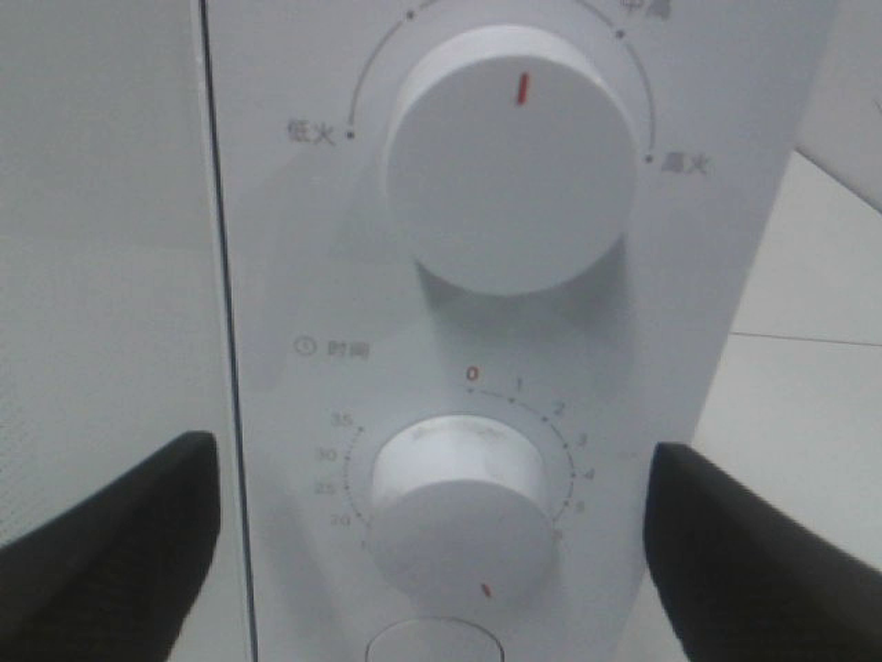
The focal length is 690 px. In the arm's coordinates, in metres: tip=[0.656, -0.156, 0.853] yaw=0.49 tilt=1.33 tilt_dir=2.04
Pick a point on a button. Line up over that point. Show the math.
Button: at (423, 640)
Spot straight below the gripper: (437, 517)
Error right in the picture ≈ 0.004 m
Error up in the picture ≈ 0.012 m, ignoring height (the point only appears below the landing spot because of the viewpoint)
Picture right, in the arm's axes = (cos(yaw), sin(yaw)) = (cos(0.49), sin(0.49)) = (0.882, 0.471)
Picture up, in the arm's axes = (-sin(yaw), cos(yaw)) = (-0.471, 0.882)
Move = error right × picture right + error up × picture up = 0.004 × (0.882, 0.471) + 0.012 × (-0.471, 0.882) = (-0.002, 0.012) m
New position = tip + move = (0.656, -0.156) + (-0.002, 0.012) = (0.654, -0.144) m
Length of the move = √((-0.002)² + 0.012²) = 0.012 m
Lined up before the move (within 0.02 m)? 0.012 < 0.02, so yes
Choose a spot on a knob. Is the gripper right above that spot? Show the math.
Knob: at (510, 152)
Spot straight below the gripper: (437, 517)
Error right in the picture ≈ 0.004 m
Error up in the picture ≈ 0.009 m
Picture right, in the arm's axes = (cos(yaw), sin(yaw)) = (cos(0.49), sin(0.49)) = (0.882, 0.471)
Picture up, in the arm's axes = (-sin(yaw), cos(yaw)) = (-0.471, 0.882)
Move = error right × picture right + error up × picture up = 0.004 × (0.882, 0.471) + 0.009 × (-0.471, 0.882) = (-0.001, 0.010) m
New position = tip + move = (0.656, -0.156) + (-0.001, 0.010) = (0.655, -0.146) m
Length of the move = √((-0.001)² + 0.010²) = 0.010 m
Lined up (within 0.02 m)? 0.010 < 0.02, so yes
